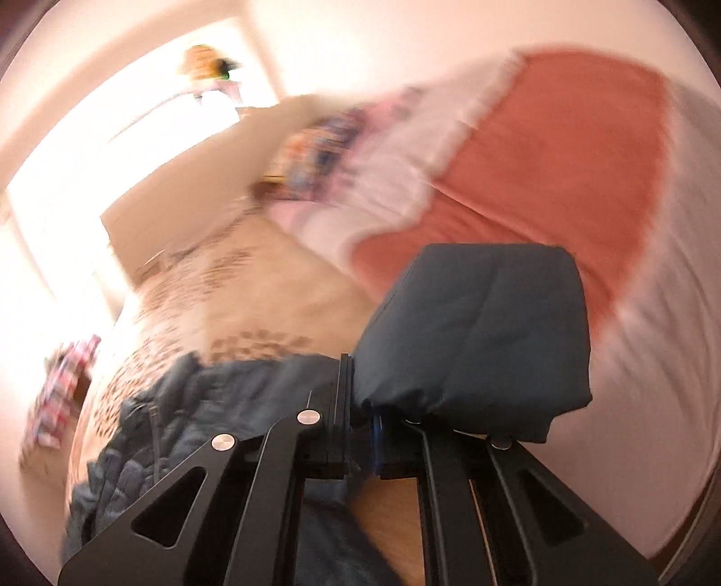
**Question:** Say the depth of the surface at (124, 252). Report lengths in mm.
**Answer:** It's about 1429 millimetres away.

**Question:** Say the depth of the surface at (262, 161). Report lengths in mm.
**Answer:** It's about 1703 millimetres away.

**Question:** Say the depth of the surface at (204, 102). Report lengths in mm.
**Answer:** It's about 2343 millimetres away.

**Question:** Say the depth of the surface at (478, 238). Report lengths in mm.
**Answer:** It's about 377 millimetres away.

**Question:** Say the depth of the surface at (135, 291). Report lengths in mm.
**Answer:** It's about 1361 millimetres away.

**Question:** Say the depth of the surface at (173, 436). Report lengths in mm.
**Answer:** It's about 348 millimetres away.

